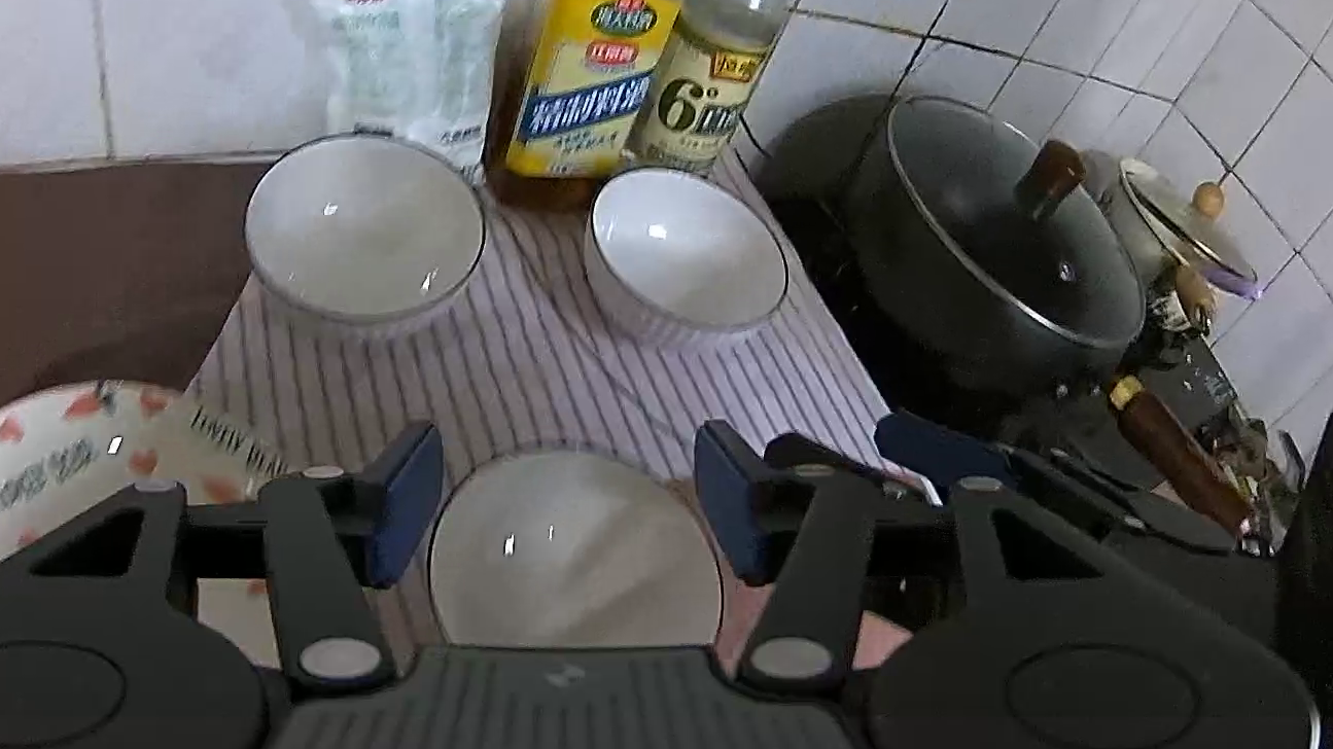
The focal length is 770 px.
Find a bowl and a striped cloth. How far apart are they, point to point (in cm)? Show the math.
Bowl: at (686, 265), depth ≈ 47.1 cm
Striped cloth: at (526, 367), depth ≈ 41.4 cm
Offset across the image ≈ 11.1 cm
Depth offset = 47.1 - 41.4 = 5.7 cm
Total distance = √(offset across the image² + depth offset²) = √(11.1² + 5.7²) = 12.5 cm
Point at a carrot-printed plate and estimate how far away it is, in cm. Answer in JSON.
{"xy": [57, 451], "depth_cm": 27.4}
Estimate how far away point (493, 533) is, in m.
0.332
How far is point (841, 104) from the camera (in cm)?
60.7
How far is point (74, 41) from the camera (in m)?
0.362
